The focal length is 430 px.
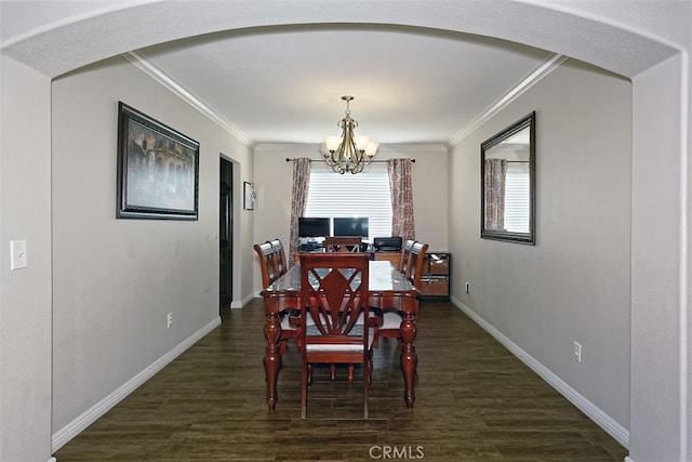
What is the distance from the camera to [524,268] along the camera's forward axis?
3686 mm

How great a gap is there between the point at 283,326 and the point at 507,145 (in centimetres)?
273

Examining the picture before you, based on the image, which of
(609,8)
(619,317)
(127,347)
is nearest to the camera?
(609,8)

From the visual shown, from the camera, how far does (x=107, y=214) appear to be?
273cm

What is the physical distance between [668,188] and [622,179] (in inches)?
25.6

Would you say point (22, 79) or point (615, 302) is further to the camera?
point (615, 302)

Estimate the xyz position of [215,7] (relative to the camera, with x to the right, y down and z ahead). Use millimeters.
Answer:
(-515, -884, 1681)

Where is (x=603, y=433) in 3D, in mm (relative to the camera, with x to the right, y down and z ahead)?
(1459, 1144, 2408)

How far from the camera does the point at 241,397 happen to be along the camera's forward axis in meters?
2.88

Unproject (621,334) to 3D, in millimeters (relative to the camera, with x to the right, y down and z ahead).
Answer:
(1512, 570, 2338)

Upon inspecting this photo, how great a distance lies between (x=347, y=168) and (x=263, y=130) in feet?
5.37

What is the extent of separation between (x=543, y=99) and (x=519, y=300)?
1.72 meters

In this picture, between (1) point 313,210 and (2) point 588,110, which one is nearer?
(2) point 588,110

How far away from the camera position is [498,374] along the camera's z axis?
3311 mm

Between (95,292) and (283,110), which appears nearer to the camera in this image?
(95,292)

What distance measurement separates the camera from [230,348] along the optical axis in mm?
3992

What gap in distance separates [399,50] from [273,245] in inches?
75.5

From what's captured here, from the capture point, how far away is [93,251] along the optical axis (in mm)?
2574

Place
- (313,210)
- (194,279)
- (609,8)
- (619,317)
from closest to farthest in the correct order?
(609,8) < (619,317) < (194,279) < (313,210)

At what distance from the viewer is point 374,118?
193 inches

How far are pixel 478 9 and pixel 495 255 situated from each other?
125 inches

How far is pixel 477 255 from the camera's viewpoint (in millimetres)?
5137

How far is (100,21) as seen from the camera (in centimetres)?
164
